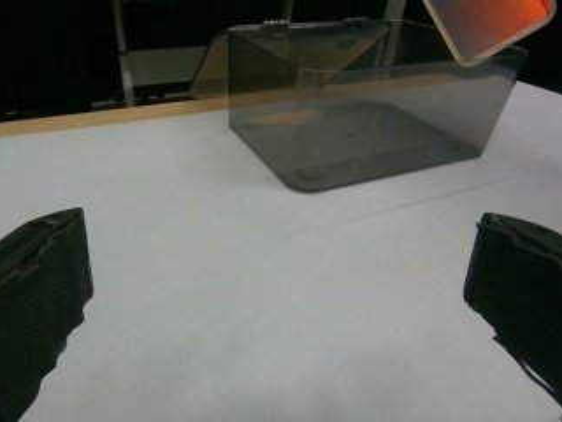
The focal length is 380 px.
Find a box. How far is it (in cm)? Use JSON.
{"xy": [359, 108], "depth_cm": 28.3}
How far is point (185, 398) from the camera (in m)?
0.173
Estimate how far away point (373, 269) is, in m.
0.245
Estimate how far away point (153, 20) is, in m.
1.636
